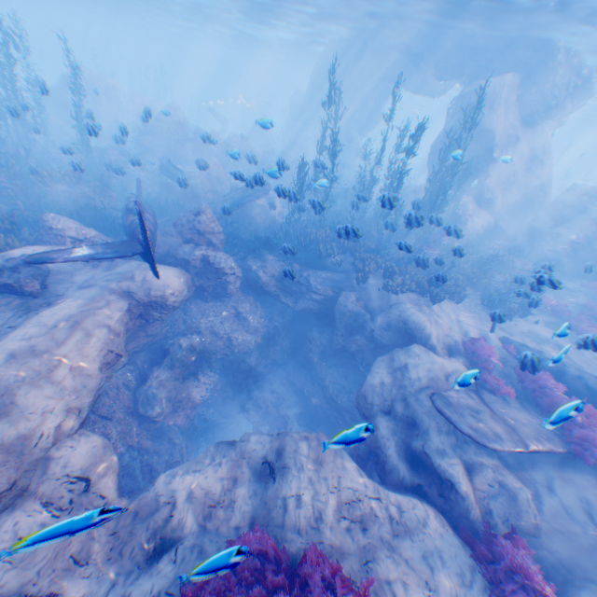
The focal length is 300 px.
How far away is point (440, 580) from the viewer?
533 centimetres

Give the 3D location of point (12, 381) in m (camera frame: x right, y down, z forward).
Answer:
(-5.58, 1.61, 5.83)

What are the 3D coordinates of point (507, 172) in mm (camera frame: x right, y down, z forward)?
(14897, -8991, 21234)

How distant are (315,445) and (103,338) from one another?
19.3 feet

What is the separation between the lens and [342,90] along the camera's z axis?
29.4 meters

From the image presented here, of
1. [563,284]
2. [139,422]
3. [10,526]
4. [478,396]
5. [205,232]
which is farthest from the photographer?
[563,284]

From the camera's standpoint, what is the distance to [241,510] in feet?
20.5

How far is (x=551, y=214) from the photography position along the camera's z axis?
64.6 ft

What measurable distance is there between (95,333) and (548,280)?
36.7 ft

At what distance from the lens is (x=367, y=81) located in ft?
93.8

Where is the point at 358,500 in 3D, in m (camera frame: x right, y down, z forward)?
(1.31, 4.40, 6.50)

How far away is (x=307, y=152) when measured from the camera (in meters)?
34.0

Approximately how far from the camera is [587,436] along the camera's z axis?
7.55 m

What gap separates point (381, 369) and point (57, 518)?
850cm

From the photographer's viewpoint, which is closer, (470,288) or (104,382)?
(104,382)

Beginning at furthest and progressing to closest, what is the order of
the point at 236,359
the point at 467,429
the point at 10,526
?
the point at 236,359 → the point at 467,429 → the point at 10,526

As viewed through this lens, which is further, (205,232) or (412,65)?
(412,65)

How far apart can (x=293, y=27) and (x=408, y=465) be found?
37016 millimetres

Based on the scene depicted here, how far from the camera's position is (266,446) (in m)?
7.20

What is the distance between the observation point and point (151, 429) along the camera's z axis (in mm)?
10164

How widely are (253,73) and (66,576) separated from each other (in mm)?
75677

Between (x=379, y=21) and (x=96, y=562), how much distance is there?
31609 mm

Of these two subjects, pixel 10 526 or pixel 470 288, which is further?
pixel 470 288
